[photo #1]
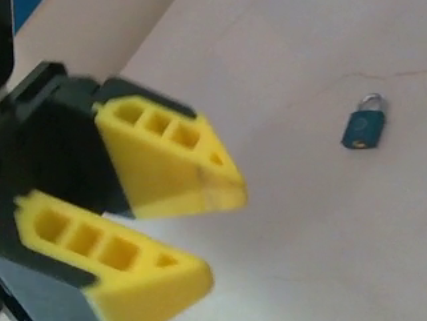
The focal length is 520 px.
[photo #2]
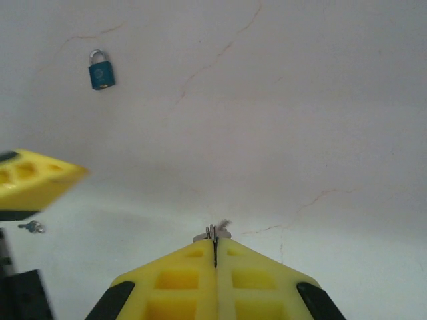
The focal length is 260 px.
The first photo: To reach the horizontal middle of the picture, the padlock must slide left.
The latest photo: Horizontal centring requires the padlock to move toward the right.
